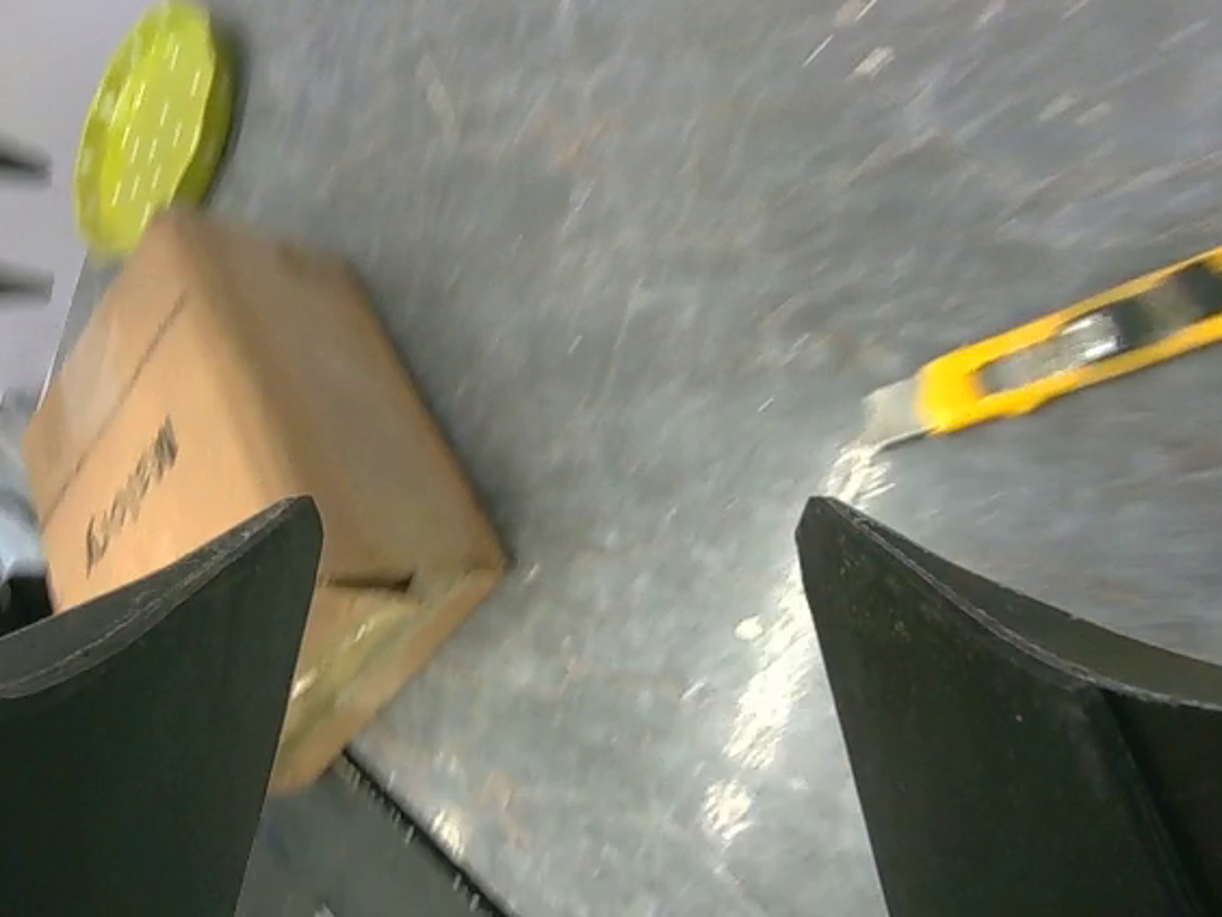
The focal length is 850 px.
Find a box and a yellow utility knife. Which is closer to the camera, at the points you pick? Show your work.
Box: at (235, 380), depth ≈ 33.4 cm
Yellow utility knife: at (1203, 300), depth ≈ 22.2 cm
Compare the depths: 22.2 < 33.4
Closer: yellow utility knife
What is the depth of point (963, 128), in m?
0.28
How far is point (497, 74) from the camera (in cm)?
42.1
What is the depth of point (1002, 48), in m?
0.27
